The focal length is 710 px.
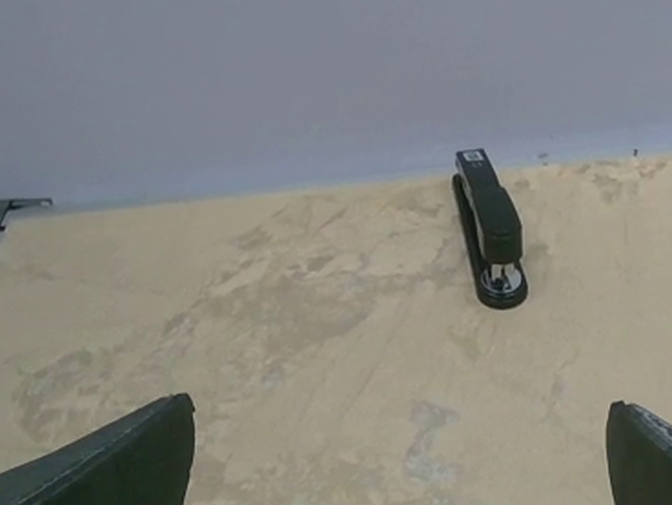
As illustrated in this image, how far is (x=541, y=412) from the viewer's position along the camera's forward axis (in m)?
0.421

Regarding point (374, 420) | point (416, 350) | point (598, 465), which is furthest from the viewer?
point (416, 350)

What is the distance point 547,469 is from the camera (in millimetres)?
393

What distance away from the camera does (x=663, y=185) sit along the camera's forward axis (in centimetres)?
55.8

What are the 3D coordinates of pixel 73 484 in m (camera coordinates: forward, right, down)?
(0.102, -0.036, 0.032)

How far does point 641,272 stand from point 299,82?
1.033ft

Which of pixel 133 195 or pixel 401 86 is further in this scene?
pixel 133 195

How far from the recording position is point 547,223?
0.547 meters

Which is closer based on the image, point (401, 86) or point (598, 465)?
point (598, 465)

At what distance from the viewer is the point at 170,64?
60.4cm

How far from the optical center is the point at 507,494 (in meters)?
0.386

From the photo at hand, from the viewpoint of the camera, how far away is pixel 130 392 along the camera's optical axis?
49.2 cm

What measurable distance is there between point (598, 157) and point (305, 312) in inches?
11.44

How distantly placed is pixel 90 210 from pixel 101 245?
60 millimetres

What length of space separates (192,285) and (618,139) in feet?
1.265

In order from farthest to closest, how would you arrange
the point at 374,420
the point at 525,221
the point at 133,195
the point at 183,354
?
the point at 133,195 > the point at 525,221 > the point at 183,354 > the point at 374,420

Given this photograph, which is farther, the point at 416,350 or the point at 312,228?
the point at 312,228

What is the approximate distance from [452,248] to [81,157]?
34.5 centimetres

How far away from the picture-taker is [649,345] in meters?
0.444

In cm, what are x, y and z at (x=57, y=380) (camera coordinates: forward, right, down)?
(51.2, -18.9, 8.9)

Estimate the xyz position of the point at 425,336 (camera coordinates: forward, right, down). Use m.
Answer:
(0.484, 0.062, 0.058)

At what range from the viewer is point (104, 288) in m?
0.576

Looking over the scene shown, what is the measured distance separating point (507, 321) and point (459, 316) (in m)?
0.033
